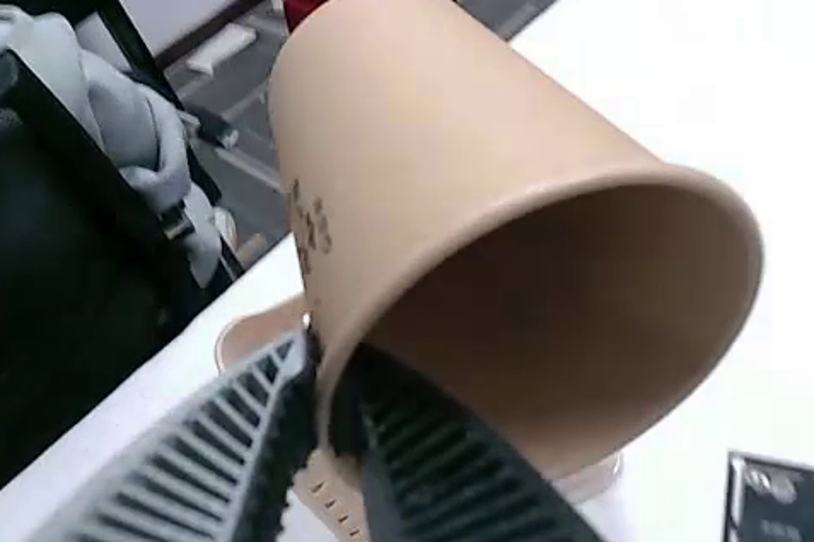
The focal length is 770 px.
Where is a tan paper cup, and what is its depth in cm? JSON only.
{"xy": [563, 275], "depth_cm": 16.5}
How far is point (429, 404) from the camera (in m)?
0.11
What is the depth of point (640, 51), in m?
0.59
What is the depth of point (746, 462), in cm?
35.4
